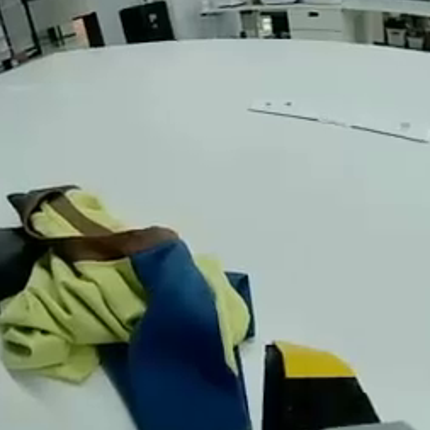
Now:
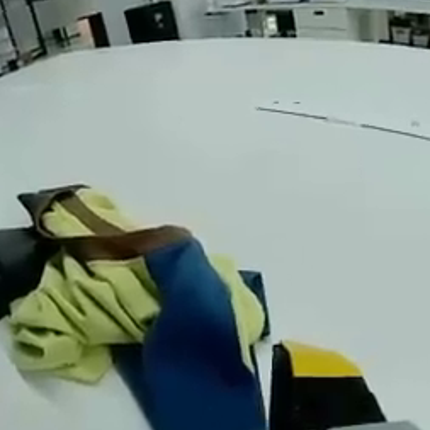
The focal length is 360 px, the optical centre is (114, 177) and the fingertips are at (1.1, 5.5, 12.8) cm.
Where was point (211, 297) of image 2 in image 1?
[195, 298]
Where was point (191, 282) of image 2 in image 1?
[176, 283]
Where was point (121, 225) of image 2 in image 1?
[109, 225]
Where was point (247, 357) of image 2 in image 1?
[230, 358]
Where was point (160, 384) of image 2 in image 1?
[145, 384]
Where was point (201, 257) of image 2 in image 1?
[186, 258]
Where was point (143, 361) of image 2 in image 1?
[129, 360]
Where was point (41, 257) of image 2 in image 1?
[30, 257]
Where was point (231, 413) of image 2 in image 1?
[216, 414]
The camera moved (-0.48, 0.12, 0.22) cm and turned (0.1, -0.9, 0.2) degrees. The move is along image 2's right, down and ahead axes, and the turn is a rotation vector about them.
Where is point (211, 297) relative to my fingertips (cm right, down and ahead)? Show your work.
In image 1: (195, 298)
Lens distortion: too large to triangulate
Depth by eye ≈ 17.5 cm
Right of the camera ≈ 5.0 cm
Down from the camera ≈ 6.3 cm
Offset = (right, down, depth) - fingertips = (5.0, 6.3, 17.5) - (1.1, 5.5, 12.8) = (3.9, 0.8, 4.7) cm
Between the fingers? no
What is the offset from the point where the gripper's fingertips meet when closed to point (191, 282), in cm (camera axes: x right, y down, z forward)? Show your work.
In image 1: (176, 283)
Lens distortion: small
Corrected for the turn = (176, 283) rotated by (-0.1, 0.9, -0.2) degrees = (182, 284)
Disparity in x = 182 - 191 = -9 px, too small to triangulate
Depth by eye ≈ 18.3 cm
Right of the camera ≈ 4.1 cm
Down from the camera ≈ 5.6 cm
Offset = (right, down, depth) - fingertips = (4.1, 5.6, 18.3) - (1.1, 5.5, 12.8) = (3.0, 0.1, 5.5) cm
Between the fingers? no
